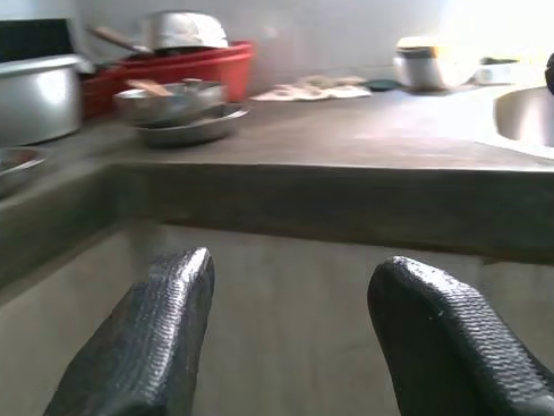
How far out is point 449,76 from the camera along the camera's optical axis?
0.821 metres

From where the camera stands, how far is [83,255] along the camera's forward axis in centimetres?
54.6

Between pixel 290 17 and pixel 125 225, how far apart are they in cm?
62.4

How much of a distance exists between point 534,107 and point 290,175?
551mm

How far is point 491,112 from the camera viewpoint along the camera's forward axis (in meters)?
0.626

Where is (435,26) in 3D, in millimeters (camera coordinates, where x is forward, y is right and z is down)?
(903, 303, -346)

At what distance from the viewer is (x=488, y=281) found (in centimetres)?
46.0

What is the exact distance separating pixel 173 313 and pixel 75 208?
1.679ft

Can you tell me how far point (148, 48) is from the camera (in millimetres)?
830

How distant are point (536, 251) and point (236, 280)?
34.2cm

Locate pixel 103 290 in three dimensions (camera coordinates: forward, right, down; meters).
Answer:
(0.580, -0.223, 0.106)

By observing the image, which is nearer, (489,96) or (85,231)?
(85,231)

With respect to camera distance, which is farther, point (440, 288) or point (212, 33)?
point (212, 33)

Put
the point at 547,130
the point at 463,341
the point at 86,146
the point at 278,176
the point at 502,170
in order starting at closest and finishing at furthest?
the point at 463,341
the point at 502,170
the point at 278,176
the point at 86,146
the point at 547,130

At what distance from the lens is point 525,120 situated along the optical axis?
0.806 meters

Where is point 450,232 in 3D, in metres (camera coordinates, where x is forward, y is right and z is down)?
(0.443, 0.165, 0.024)

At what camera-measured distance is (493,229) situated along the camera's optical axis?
0.425 meters

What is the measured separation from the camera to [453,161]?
0.442m

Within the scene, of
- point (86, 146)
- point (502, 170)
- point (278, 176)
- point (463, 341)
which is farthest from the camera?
point (86, 146)

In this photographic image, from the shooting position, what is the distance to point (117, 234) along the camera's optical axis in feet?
1.959

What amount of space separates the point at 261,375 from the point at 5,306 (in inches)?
13.99

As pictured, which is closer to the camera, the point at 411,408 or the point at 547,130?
the point at 411,408

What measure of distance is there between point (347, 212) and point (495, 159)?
0.480 ft
